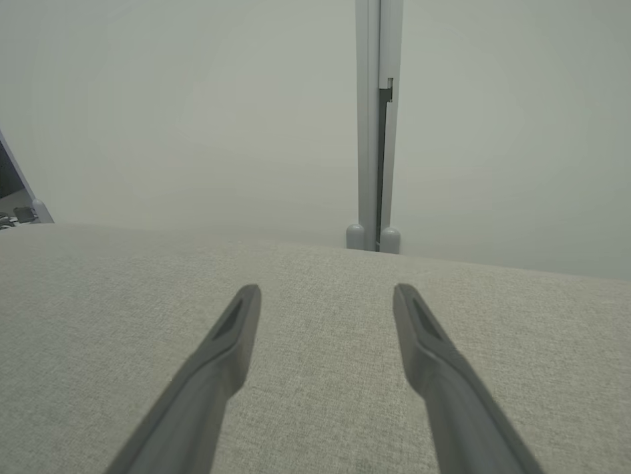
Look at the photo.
> which one is more distant point (391, 362) or the post seen at (370, 130)
The post seen at (370, 130).
> Which sits closer to the camera, point (166, 431) or point (149, 21), in this frame?
Point (166, 431).
> From where this photo was taken, how far away is point (388, 222)?
66.5 cm.
